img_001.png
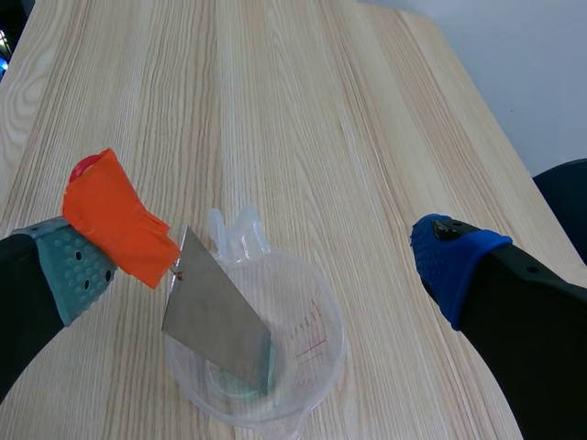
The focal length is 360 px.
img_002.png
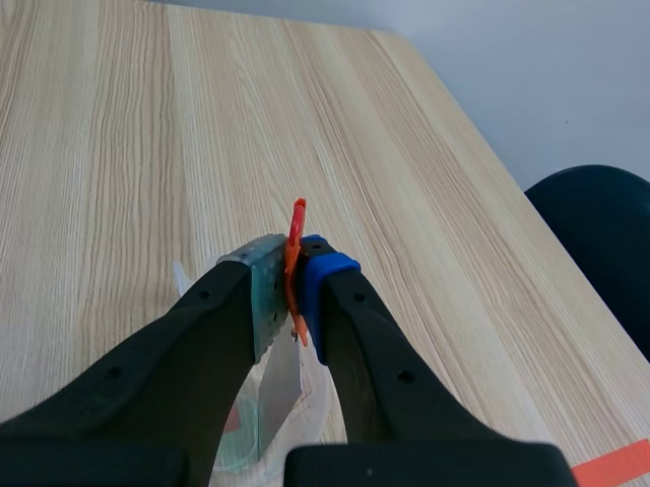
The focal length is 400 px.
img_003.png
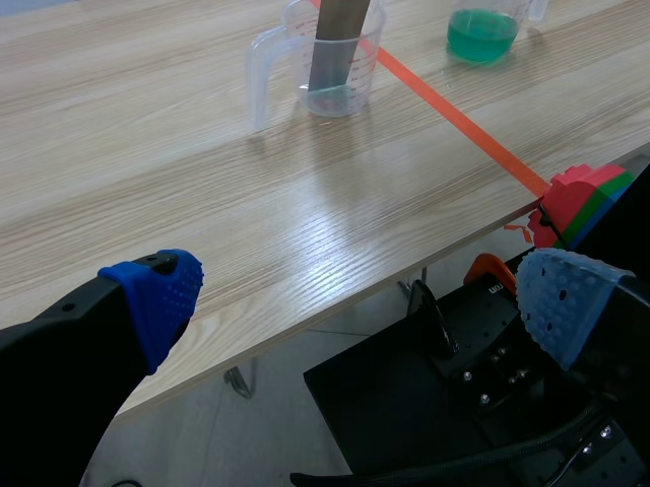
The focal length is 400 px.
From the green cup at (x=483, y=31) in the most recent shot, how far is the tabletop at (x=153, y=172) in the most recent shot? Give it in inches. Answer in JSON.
{"estimate_in": 14.8}
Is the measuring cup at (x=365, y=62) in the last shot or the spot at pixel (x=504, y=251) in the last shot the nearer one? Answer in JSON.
{"estimate": "measuring cup at (x=365, y=62) in the last shot"}
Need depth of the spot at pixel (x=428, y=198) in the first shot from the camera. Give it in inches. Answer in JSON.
{"estimate_in": 15.2}
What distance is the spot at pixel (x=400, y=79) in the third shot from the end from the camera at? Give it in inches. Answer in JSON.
{"estimate_in": 19.8}
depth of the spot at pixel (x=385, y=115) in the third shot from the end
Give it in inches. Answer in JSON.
{"estimate_in": 17.7}
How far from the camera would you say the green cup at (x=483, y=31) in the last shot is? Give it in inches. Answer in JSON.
{"estimate_in": 17.0}
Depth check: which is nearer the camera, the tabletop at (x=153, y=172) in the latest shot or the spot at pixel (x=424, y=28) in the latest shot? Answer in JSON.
{"estimate": "tabletop at (x=153, y=172) in the latest shot"}
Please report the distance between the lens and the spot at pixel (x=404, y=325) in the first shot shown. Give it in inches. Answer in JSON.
{"estimate_in": 11.7}
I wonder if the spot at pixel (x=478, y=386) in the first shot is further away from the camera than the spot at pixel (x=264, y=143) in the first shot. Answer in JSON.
{"estimate": false}
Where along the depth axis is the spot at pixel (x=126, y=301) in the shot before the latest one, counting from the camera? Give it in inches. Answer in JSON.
{"estimate_in": 11.0}
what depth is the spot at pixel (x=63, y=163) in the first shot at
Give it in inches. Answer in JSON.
{"estimate_in": 11.8}
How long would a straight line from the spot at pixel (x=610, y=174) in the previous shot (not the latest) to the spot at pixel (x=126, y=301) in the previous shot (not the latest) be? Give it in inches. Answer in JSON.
{"estimate_in": 19.7}
